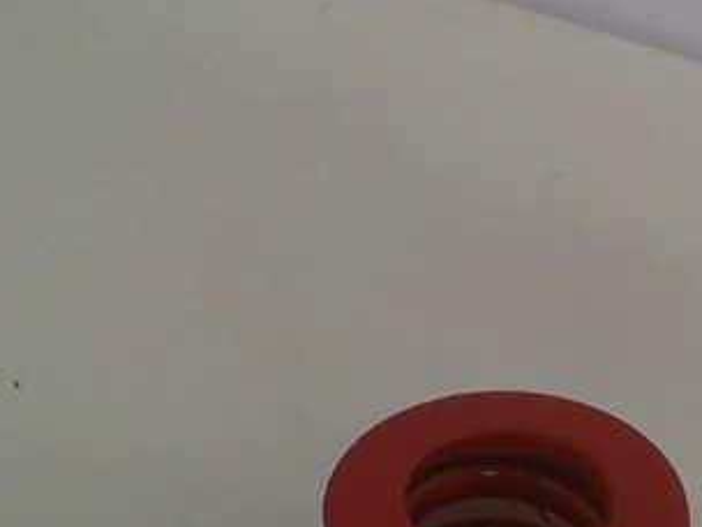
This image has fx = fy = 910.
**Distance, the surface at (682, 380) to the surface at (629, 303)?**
~2.6 centimetres

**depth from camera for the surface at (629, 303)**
~23.0 centimetres

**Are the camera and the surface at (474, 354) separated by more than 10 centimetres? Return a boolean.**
true

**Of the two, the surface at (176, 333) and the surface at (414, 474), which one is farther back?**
the surface at (176, 333)

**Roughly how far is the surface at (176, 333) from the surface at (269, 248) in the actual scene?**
~3.4 centimetres

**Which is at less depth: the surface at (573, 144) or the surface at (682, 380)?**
the surface at (682, 380)

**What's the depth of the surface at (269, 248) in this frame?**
~23.6 centimetres

